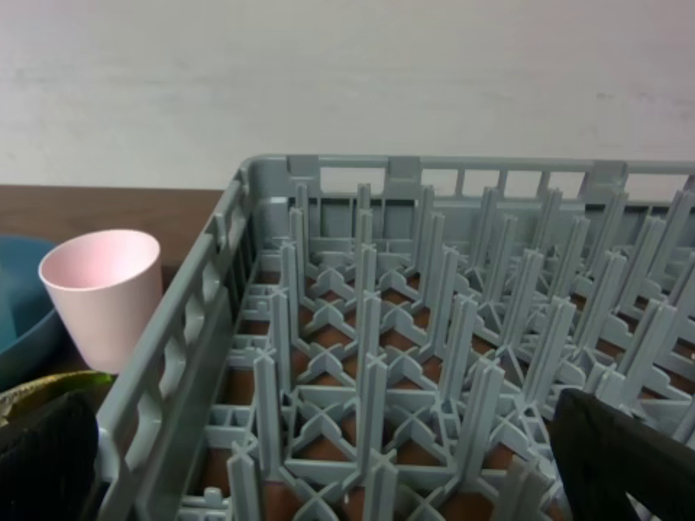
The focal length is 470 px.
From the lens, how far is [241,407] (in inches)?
11.15

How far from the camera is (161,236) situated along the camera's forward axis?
50.0 centimetres

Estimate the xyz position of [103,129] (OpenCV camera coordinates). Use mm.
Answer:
(-313, -168, 579)

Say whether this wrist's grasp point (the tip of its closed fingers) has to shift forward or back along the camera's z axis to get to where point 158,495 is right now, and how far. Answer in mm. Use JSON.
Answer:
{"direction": "forward", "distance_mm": 112}

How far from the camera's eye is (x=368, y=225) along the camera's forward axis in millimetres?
408

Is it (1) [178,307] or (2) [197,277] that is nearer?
(1) [178,307]

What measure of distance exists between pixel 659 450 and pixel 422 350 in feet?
0.89

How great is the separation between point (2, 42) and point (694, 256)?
731 mm

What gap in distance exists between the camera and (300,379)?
0.32 meters

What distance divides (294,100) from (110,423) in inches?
18.09

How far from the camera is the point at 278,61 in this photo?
0.53 metres

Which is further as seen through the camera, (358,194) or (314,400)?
(358,194)

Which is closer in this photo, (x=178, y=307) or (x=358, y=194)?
(x=178, y=307)

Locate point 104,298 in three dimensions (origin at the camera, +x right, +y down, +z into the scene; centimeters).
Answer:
(-14.6, 2.3, 27.3)

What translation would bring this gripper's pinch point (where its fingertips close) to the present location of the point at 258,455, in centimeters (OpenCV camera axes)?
(-4.3, 7.4, 16.4)

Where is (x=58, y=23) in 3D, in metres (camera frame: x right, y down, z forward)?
(-0.335, -0.275, 0.517)

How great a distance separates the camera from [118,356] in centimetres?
30.2

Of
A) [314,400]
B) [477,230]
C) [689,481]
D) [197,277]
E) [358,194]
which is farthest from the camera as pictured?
[477,230]

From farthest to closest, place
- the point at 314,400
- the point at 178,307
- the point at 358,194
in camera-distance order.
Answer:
the point at 358,194
the point at 314,400
the point at 178,307

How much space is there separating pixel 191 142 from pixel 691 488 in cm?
60.2

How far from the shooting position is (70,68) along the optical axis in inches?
21.32

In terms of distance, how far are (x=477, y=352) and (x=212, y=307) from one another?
192 millimetres

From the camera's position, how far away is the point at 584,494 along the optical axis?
8.3cm

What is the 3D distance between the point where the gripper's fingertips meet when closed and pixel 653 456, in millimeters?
57

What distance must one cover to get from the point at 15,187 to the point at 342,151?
1.475ft

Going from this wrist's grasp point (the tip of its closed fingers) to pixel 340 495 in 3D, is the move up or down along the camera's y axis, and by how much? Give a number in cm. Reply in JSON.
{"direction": "down", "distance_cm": 8.7}

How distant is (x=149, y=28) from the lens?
519mm
